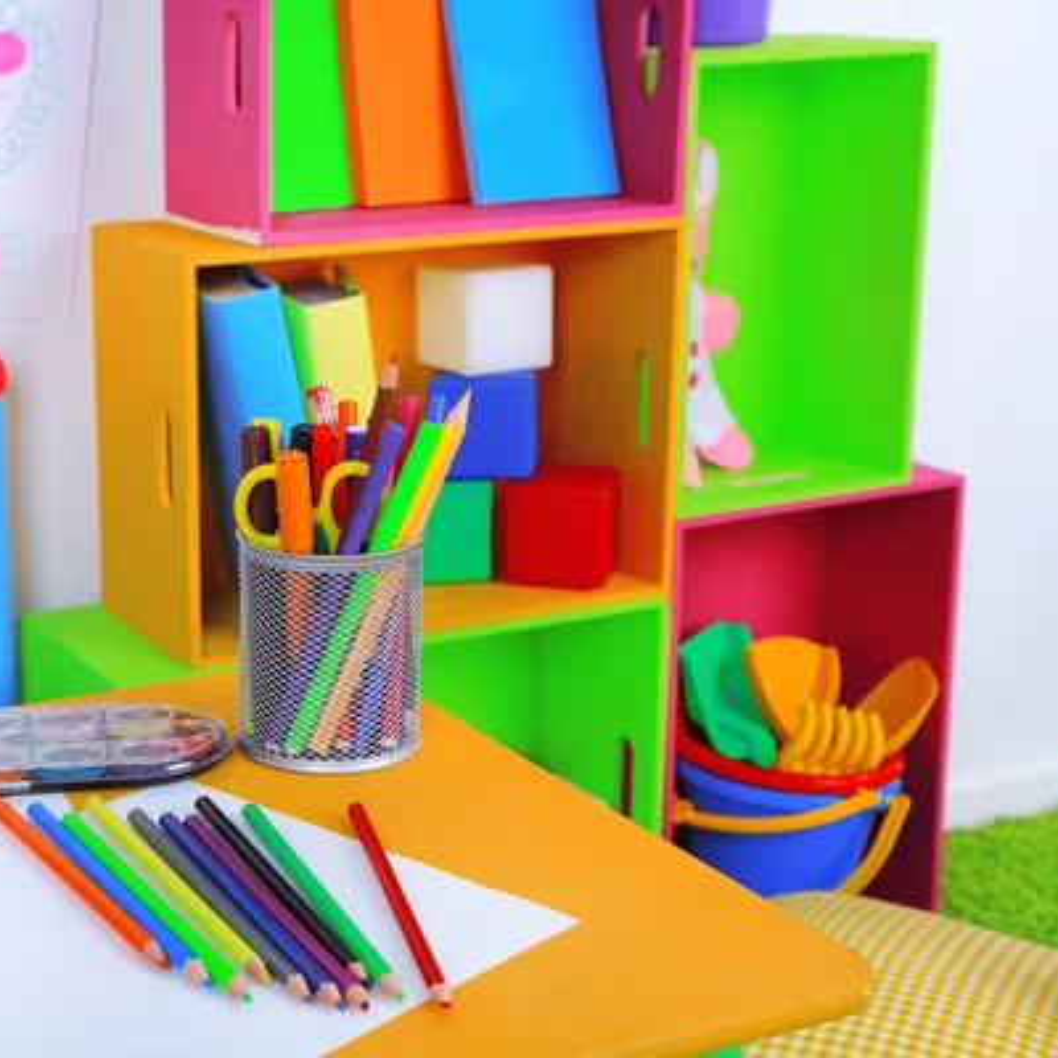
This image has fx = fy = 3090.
Compute the depth of the green box seen at (815, 260) in camera coordinates.
approx. 2.33 m
The green box seen at (815, 260) from the blue folder seen at (242, 376), distance?
approx. 0.60 m
The pink stuffed toy is how far from the camera?
approx. 2.29 m
